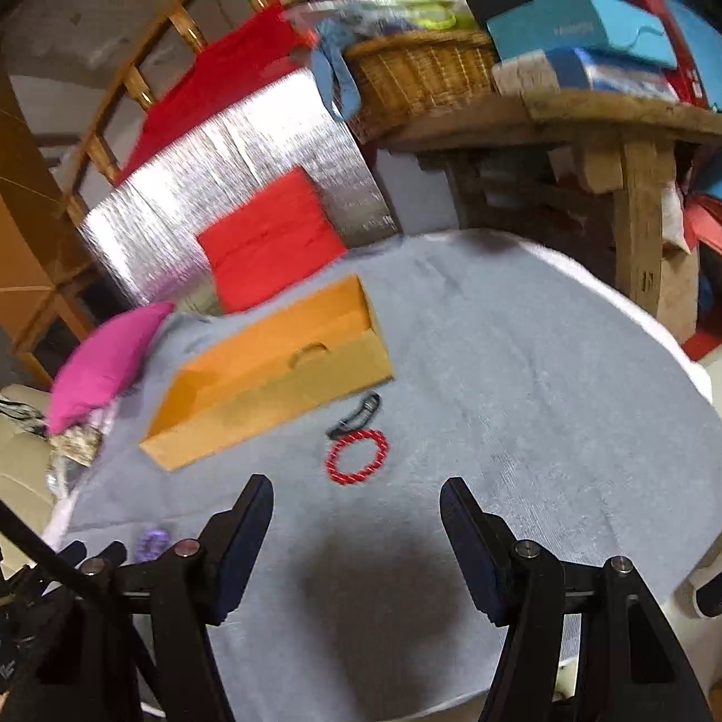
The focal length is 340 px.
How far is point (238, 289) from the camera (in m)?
0.91
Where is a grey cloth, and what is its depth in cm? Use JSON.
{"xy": [528, 389], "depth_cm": 28.6}
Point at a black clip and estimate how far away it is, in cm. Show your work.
Location: (361, 417)
Endpoints: (333, 440), (380, 397)
Size in the image = √((380 - 333)² + (440 - 397)²) = 64 px
Real size ≈ 6.6 cm
Depth = focal length · real size / size in the image = 340 · 6.6 / 64 = 35.1 cm
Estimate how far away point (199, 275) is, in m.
1.07
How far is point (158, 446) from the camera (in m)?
0.41
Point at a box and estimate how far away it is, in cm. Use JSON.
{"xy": [256, 372], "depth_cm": 54.5}
